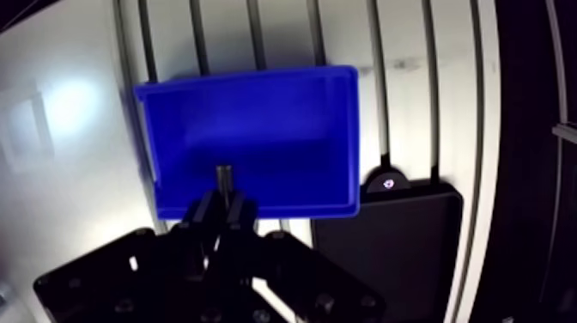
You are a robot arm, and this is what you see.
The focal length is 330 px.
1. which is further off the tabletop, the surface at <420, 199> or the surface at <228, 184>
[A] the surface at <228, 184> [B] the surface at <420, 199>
A
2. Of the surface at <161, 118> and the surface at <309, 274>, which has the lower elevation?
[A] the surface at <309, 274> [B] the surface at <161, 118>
B
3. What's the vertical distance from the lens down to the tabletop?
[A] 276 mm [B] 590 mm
A
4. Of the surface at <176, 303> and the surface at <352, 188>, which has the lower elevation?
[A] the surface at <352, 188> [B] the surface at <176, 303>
A
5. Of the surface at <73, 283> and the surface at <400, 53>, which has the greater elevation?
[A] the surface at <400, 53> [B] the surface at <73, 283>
B
